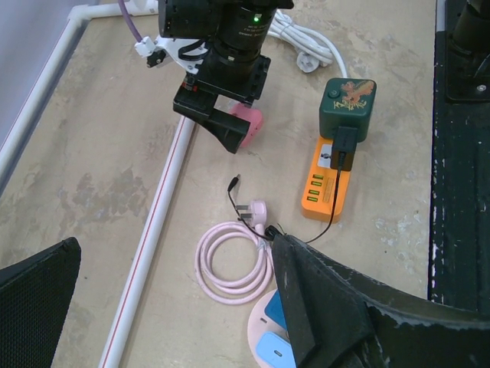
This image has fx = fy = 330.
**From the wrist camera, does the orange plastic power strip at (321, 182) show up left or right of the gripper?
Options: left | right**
right

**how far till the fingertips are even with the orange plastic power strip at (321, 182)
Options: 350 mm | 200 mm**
200 mm

